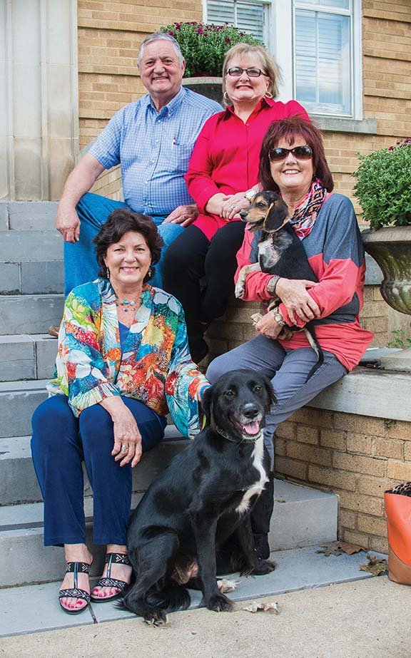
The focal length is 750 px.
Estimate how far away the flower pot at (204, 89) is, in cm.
583.2
